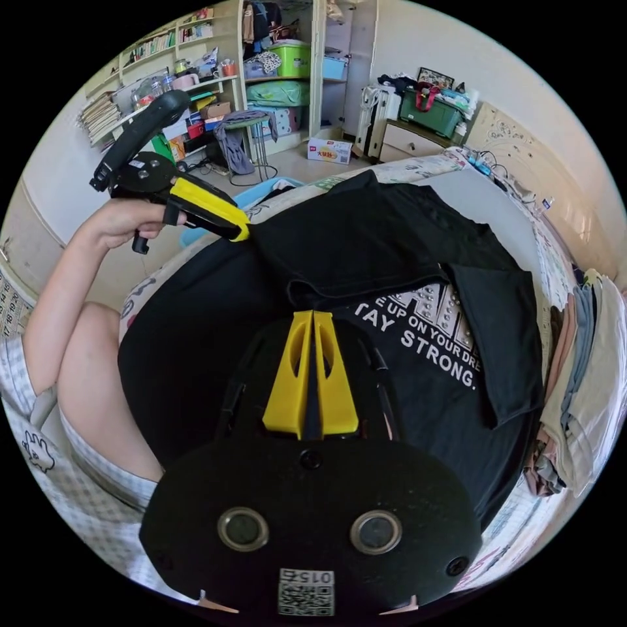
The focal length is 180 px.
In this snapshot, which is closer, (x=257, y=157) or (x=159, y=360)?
(x=159, y=360)

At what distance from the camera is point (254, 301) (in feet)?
1.010

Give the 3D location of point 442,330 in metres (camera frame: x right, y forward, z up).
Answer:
(0.244, 0.309, -0.022)

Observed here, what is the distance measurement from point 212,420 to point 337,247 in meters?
0.383

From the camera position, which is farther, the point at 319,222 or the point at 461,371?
the point at 319,222

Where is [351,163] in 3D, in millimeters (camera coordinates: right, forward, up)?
(504, 2090, 2249)

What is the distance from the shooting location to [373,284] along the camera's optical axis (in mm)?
331

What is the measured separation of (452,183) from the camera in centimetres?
67.6

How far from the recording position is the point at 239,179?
187.7cm

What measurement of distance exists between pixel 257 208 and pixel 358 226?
30.1 centimetres

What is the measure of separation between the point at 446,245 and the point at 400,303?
0.271m

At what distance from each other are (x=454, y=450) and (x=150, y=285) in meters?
0.718

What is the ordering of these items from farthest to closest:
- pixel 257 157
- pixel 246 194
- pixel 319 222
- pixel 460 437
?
pixel 257 157 > pixel 246 194 > pixel 319 222 > pixel 460 437

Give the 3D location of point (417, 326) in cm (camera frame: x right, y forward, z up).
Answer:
(18.5, 31.1, -1.2)

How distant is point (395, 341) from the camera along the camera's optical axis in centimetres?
29.6

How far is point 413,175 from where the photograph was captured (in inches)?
25.69

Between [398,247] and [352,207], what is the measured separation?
16.9 centimetres

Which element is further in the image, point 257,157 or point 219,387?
point 257,157

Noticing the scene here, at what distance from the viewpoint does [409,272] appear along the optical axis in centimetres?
34.7

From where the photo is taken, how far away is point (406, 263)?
35.6 centimetres

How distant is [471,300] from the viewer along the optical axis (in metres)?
0.331

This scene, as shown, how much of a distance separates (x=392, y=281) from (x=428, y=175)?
2.849 feet

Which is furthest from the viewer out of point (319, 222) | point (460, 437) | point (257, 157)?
point (257, 157)
